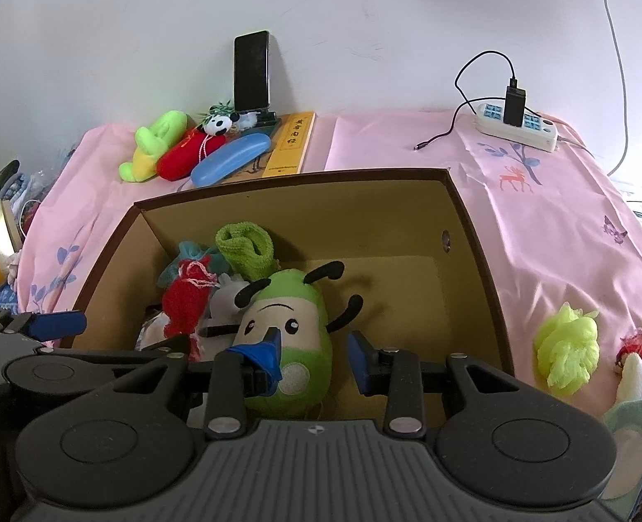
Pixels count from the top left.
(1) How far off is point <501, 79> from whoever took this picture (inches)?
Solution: 18.0 in.
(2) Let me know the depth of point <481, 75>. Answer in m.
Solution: The depth is 0.463 m.
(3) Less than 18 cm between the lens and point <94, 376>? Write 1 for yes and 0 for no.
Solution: 1
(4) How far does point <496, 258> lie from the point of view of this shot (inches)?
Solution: Point <496, 258> sits about 11.5 in away.
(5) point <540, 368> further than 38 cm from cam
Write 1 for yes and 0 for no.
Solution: 0
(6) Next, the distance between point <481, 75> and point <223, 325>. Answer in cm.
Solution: It comes to 61.5 cm.
